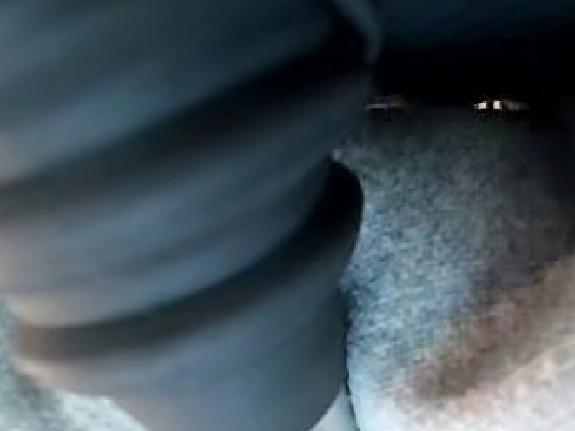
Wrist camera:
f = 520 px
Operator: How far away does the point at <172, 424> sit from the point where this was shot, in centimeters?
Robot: 7.6 centimeters
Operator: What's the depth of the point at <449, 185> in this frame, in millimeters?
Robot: 83 millimeters
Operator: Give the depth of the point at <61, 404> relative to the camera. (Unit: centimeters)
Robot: 9.6 centimeters
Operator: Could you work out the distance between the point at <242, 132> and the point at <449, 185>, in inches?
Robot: 1.6 inches
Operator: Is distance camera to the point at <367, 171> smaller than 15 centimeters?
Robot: Yes
